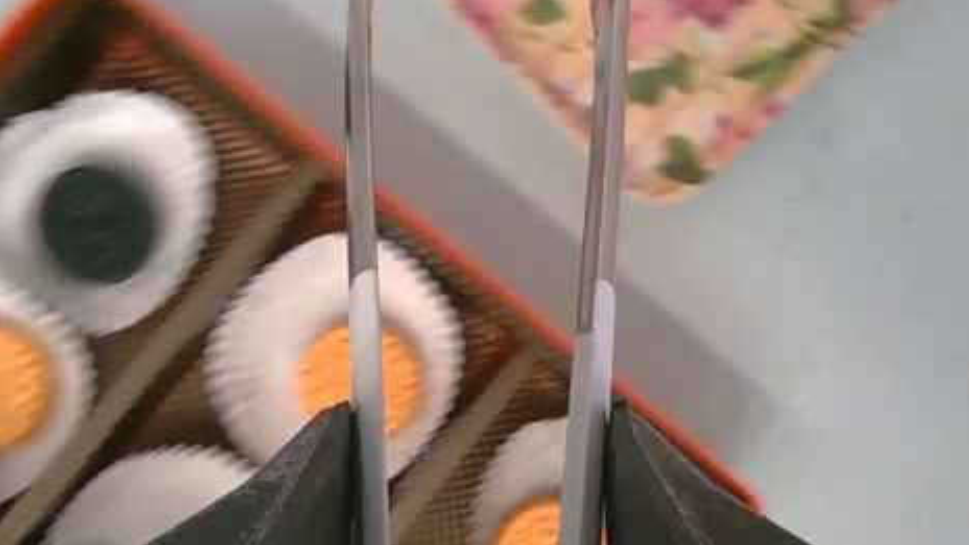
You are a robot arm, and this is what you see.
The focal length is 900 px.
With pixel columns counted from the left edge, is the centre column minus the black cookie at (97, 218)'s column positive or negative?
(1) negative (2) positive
(2)
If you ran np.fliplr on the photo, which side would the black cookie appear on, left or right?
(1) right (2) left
(1)
